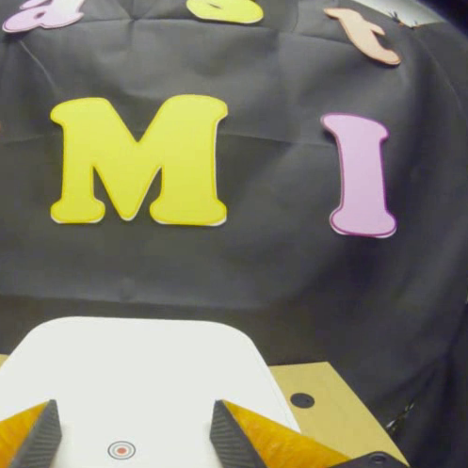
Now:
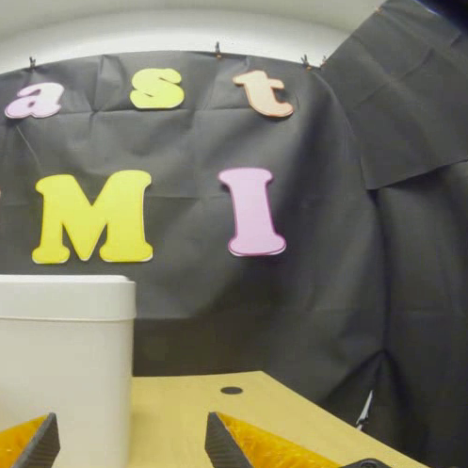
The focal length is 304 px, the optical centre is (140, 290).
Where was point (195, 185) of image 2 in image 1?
[288, 126]
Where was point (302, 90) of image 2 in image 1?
[404, 44]
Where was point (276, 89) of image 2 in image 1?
[376, 34]
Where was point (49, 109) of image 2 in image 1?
[66, 18]
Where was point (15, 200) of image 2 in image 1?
[21, 134]
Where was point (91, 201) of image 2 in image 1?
[137, 135]
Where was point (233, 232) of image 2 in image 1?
[337, 199]
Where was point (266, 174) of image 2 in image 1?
[381, 130]
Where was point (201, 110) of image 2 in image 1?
[288, 33]
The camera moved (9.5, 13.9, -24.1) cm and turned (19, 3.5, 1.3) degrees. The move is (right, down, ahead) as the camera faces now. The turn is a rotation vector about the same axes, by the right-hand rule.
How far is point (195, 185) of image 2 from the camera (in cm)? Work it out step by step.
In image 1: (288, 126)
Lens distortion: too large to triangulate
Depth by eye ≈ 80.7 cm
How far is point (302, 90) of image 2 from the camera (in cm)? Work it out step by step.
In image 1: (404, 44)
Lens distortion: too large to triangulate
Depth by eye ≈ 72.4 cm
